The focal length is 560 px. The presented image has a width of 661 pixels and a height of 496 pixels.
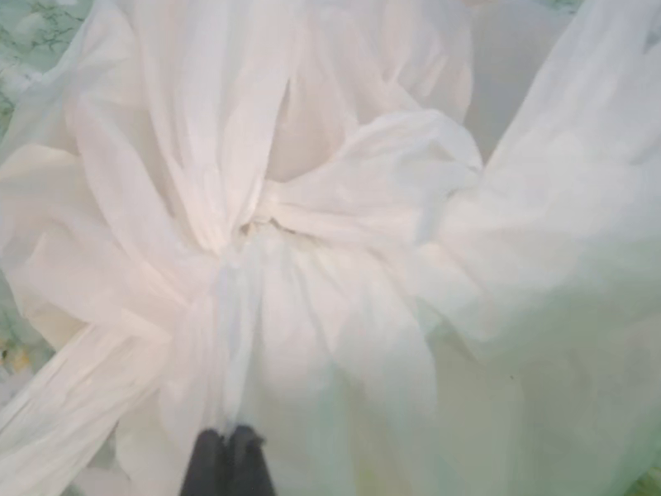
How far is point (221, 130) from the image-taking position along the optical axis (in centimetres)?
11.5

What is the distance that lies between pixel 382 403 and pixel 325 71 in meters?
0.064

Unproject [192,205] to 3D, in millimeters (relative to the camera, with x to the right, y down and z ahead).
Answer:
(-29, -8, 113)

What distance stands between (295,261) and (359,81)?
4.2 cm

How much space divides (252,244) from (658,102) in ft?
0.254

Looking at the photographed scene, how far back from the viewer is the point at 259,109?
11.6cm

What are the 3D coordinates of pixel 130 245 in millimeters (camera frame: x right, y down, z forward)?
(-44, 0, 117)

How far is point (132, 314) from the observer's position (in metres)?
0.124

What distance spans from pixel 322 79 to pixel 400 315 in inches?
1.94

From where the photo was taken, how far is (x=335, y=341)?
0.110 meters

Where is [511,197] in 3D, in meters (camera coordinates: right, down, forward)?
(0.033, -0.010, 0.116)

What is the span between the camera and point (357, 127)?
12.0 centimetres

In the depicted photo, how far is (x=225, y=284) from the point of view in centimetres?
10.6

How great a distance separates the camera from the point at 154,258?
0.115m

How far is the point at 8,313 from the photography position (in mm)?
245

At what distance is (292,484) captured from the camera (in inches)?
4.35

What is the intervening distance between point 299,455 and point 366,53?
0.259 ft

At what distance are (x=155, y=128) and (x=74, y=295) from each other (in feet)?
0.140
